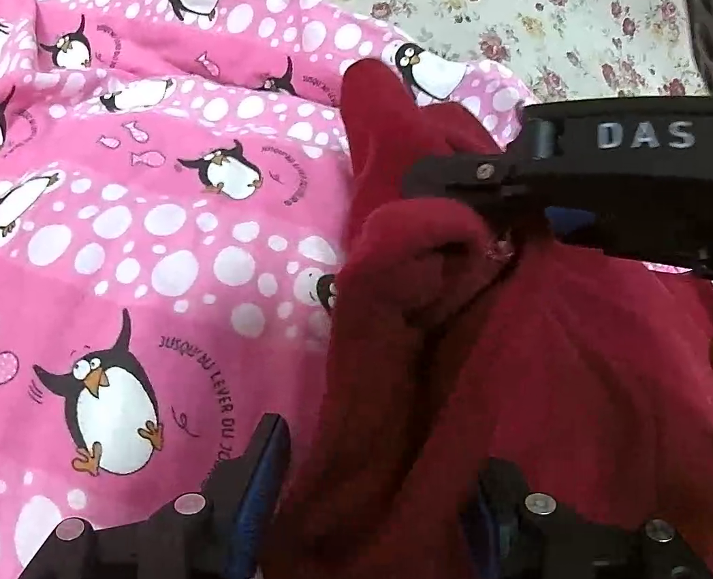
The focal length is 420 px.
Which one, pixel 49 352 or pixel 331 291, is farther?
pixel 331 291

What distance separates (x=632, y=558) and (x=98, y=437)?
0.14 m

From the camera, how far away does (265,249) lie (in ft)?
0.59

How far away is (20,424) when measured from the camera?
0.10 meters

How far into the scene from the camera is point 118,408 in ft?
0.38

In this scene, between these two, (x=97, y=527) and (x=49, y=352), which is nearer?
(x=97, y=527)

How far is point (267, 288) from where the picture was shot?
0.17 meters

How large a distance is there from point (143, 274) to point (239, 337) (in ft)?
0.16

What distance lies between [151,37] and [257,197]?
20.3cm

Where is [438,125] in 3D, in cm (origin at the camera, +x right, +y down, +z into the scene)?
(3.1, -6.4, 15.3)

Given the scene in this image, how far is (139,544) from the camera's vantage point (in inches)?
2.35

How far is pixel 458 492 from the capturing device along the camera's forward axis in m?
0.09

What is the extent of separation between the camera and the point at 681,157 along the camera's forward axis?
0.200 feet

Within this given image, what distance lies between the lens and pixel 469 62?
0.900 feet

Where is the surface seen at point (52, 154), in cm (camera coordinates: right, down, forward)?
(-17.2, -7.9, 18.2)

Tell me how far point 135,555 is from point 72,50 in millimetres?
365

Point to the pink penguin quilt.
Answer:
(62, 235)

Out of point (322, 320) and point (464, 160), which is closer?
point (464, 160)
